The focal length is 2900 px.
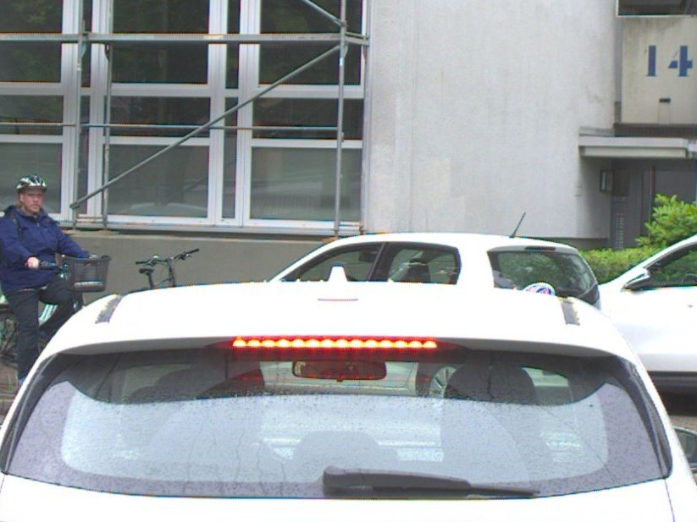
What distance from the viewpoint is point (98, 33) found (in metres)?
31.7

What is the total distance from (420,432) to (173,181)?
2691cm

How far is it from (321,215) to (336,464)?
26.3 meters

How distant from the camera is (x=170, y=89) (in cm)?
3234

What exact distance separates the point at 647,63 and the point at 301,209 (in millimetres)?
8062

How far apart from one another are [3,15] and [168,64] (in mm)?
4464

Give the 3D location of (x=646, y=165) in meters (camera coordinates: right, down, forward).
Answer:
(3.92, -1.25, 38.27)

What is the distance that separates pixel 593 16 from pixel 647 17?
204 cm

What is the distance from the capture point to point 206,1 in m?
38.7

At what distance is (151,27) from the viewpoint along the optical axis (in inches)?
1467

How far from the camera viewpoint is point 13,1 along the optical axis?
3375 cm

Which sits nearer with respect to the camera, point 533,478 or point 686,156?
point 533,478

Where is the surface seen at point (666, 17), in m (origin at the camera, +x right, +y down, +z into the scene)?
(4.17, -3.18, 38.19)

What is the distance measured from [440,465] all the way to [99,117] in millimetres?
27520

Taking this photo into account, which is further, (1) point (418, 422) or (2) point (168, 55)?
(2) point (168, 55)

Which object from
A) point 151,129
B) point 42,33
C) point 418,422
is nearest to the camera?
point 418,422

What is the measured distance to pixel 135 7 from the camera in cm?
3241

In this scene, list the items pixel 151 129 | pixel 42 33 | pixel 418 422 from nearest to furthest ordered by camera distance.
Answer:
pixel 418 422 < pixel 42 33 < pixel 151 129

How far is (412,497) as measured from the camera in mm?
5256

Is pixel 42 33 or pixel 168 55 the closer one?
pixel 42 33

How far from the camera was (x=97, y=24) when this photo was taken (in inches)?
1285

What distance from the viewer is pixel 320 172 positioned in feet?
105

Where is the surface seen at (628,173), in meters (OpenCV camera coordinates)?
(3.65, -1.13, 37.93)
